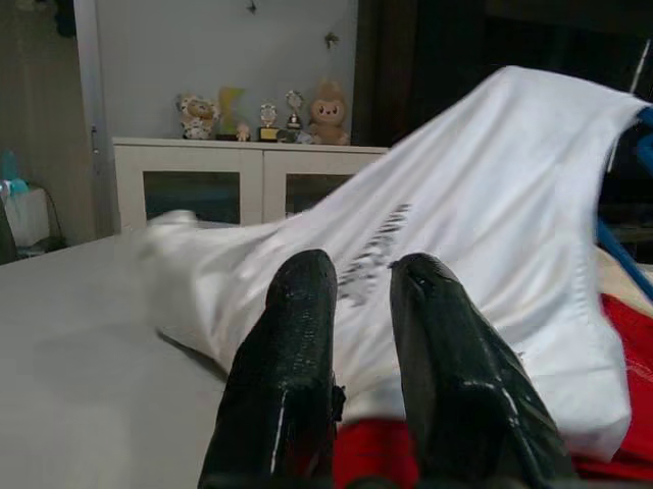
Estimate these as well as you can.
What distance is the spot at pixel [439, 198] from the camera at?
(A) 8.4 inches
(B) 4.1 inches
(A) 8.4 inches
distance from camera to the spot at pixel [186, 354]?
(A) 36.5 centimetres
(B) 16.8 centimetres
(A) 36.5 centimetres
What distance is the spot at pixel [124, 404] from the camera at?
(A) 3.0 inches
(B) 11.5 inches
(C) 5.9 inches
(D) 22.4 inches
(B) 11.5 inches
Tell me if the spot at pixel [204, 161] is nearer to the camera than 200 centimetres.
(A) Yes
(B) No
(A) Yes
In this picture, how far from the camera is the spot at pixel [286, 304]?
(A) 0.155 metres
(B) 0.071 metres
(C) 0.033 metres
(B) 0.071 metres
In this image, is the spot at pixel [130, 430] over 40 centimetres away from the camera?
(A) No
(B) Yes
(A) No
